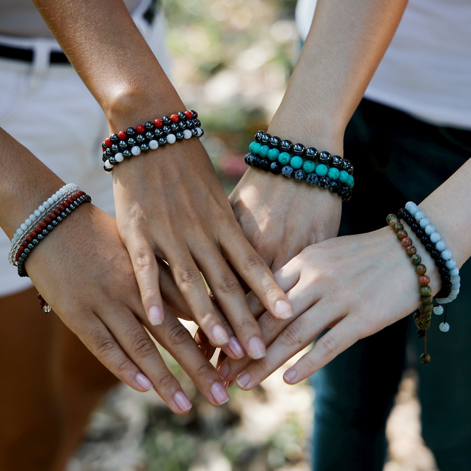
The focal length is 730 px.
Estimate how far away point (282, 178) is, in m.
0.481
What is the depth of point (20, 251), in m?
0.454
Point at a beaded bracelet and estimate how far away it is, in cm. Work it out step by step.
Position in the image: (424, 282)
Edges: (394, 214), (429, 360)
Size in the image = sqrt((429 - 394)^2 + (360 - 214)^2) = 150 px
Real size ≈ 9.0 cm
Depth = focal length * real size / size in the image = 730 * 9.0 / 150 = 43.8 cm
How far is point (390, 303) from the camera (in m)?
0.437
